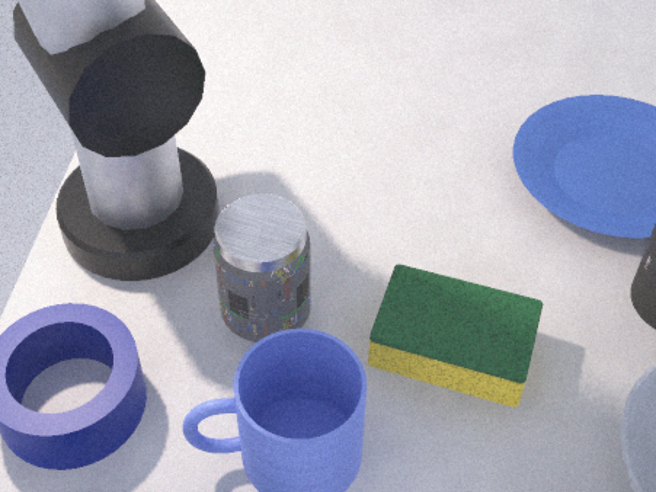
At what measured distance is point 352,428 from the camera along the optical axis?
61.2 cm

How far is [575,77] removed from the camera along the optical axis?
952 mm

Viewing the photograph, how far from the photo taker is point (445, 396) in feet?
2.358

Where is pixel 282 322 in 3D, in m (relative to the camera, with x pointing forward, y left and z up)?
(0.726, 0.034, -0.057)

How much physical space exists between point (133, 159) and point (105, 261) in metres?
0.096

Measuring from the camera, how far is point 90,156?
0.716m

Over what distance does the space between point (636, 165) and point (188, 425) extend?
475 mm

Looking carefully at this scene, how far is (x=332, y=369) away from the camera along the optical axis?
669 mm

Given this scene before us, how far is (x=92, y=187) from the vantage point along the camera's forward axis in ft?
2.457

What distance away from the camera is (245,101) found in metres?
0.928

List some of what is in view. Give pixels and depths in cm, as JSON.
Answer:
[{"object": "sponge", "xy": [456, 334], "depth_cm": 70.7}, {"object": "mug", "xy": [297, 405], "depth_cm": 70.8}, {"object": "plate", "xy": [601, 160], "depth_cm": 87.2}]

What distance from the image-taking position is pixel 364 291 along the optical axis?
0.780m

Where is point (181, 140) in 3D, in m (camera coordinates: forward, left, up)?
(0.892, 0.137, 0.098)
